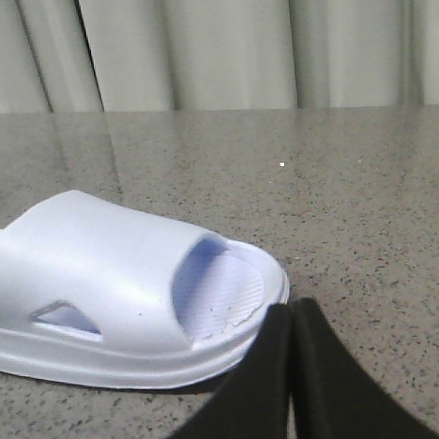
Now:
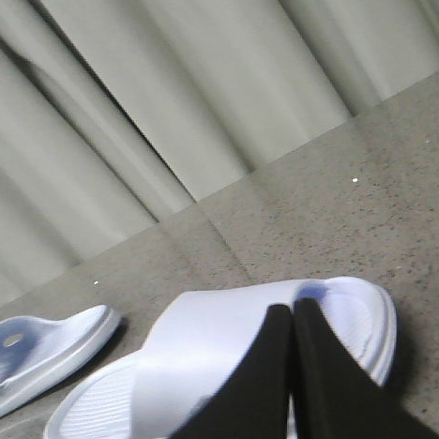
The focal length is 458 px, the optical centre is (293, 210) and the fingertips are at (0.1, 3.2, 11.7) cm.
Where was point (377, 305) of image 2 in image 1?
[274, 282]
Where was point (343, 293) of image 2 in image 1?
[242, 259]
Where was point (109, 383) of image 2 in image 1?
out of view
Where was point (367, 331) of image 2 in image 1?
[254, 301]
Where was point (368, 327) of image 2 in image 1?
[256, 298]
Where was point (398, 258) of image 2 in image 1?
[299, 249]
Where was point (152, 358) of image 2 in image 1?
[16, 242]
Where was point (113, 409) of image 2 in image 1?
out of view
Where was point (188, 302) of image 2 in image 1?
[76, 202]
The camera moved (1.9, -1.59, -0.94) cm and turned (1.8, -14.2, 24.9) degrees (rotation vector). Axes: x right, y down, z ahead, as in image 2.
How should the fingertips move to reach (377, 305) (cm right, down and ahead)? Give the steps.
Match in image 1: (274, 282)
Lens distortion: small
Corrected for the turn = (274, 282) rotated by (-1.8, 14.2, -24.9) degrees = (422, 275)
Disparity in x = 422 - 377 = 45 px
Pixels from centre = 422 - 293 = 129 px
Depth = (focal length * move right - pixels from centre * move ahead) / disparity = (458 * 1.9 - 129 * (-0.94)) / 45 = (870.2 - (-121.26)) / 45 = 991.46 / 45 = 22.0 cm
Right of the camera = (x - centre x) * depth / focal length = (377 - 293) * 22.0 / 458 = 4.0 cm
Down from the camera = (y - centre y) * depth / focal length = (305 - 210) * 22.0 / 458 = 4.6 cm
Offset = (right, down, depth) - fingertips = (4.0, 4.6, 22.0) - (0.1, 3.2, 11.7) = (3.9, 1.4, 10.3) cm
Would the fingertips close on that exact spot? no
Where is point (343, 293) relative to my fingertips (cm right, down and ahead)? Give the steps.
Match in image 1: (242, 259)
Lens distortion: small
Corrected for the turn = (242, 259) rotated by (-1.8, 14.2, -24.9) degrees = (382, 266)
Disparity in x = 382 - 343 = 39 px
Pixels from centre = 382 - 293 = 89 px
Depth = (focal length * move right - pixels from centre * move ahead) / disparity = (458 * 1.9 - 89 * (-0.94)) / 39 = (870.2 - (-83.66)) / 39 = 953.86 / 39 = 24.5 cm
Right of the camera = (x - centre x) * depth / focal length = (343 - 293) * 24.5 / 458 = 2.7 cm
Down from the camera = (y - centre y) * depth / focal length = (293 - 210) * 24.5 / 458 = 4.4 cm
Offset = (right, down, depth) - fingertips = (2.7, 4.4, 24.5) - (0.1, 3.2, 11.7) = (2.6, 1.2, 12.8) cm
Would the fingertips close on that exact spot? no
